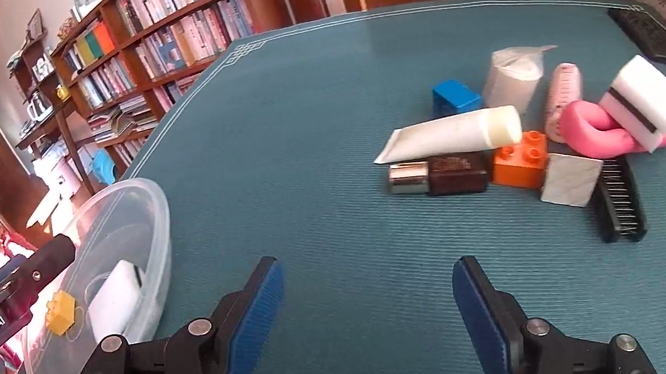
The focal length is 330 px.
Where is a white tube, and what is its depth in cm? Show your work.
Location: (451, 138)
Edges: (444, 117), (449, 154)
Size in pixels = √((449 - 444)² + (154 - 117)²) = 37 px
Actual size ≈ 2.3 cm
Depth = focal length · actual size / size in pixels = 330 · 2.3 / 37 = 20.5 cm
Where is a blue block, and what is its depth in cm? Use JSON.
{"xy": [456, 98], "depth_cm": 20.9}
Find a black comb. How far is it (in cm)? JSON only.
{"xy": [620, 201], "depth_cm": 14.0}
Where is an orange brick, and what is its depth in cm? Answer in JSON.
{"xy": [522, 162], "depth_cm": 17.5}
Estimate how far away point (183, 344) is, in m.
0.065
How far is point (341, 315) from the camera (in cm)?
15.9
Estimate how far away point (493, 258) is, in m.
0.159
